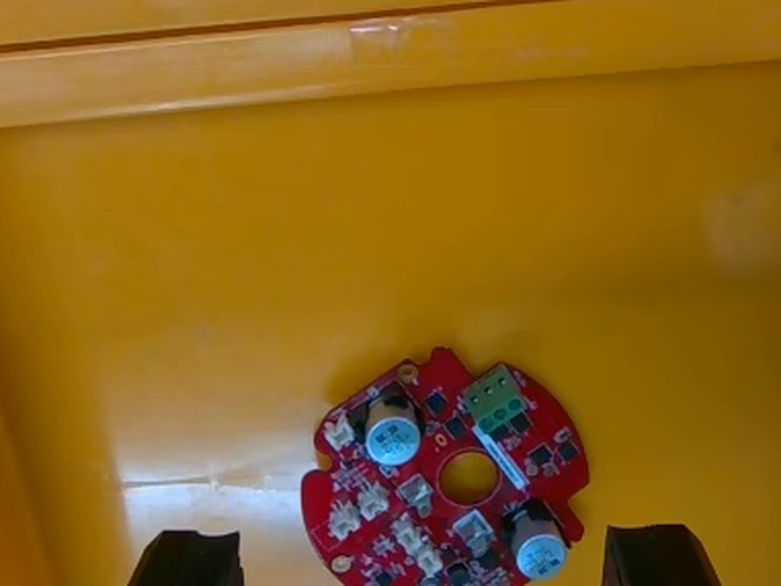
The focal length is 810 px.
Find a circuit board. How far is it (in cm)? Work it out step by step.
Location: (445, 482)
Opposite edges: (332, 573), (558, 403)
Apparent span = √((558 − 332)² + (573 − 403)²) = 283 px
Real span ≈ 9.1 cm
Depth = focal length × real span / apparent span = 810 × 9.1 / 283 = 26.0 cm
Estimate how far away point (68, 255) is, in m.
0.243
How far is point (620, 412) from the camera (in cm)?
25.9
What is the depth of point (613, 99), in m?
0.227
